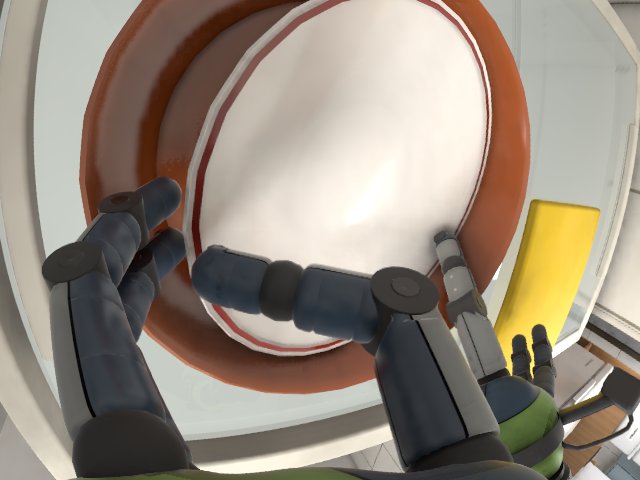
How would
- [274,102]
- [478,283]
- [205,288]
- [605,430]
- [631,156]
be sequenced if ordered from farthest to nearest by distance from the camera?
1. [605,430]
2. [631,156]
3. [478,283]
4. [274,102]
5. [205,288]

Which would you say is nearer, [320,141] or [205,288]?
[205,288]

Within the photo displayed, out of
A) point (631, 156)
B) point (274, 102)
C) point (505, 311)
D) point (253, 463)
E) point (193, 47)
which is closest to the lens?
point (274, 102)

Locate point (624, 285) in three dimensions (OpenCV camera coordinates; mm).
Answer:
(602, 90, 425)

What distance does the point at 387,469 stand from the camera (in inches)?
47.89

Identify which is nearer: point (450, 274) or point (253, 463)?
point (450, 274)

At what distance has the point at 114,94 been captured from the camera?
0.329ft

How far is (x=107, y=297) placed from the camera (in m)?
0.057

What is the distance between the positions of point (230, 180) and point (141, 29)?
0.073 m

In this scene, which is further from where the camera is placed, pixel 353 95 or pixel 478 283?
pixel 478 283

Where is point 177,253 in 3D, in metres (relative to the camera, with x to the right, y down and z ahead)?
(-0.057, 0.005, 0.119)

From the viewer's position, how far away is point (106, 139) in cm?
10.6

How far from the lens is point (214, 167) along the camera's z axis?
0.101 meters

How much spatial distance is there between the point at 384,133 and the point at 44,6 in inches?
8.65

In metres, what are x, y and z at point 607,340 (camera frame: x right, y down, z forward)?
(2.598, 0.908, 1.967)

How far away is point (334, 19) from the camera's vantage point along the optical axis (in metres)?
0.097

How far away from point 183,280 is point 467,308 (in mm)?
168

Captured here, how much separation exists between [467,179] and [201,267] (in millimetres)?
199

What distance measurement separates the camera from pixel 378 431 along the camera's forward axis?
0.961 ft

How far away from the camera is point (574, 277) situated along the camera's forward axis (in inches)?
13.28

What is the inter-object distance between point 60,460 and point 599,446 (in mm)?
2340

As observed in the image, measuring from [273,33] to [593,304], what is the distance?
27.81 inches

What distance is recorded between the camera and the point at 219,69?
0.499 feet
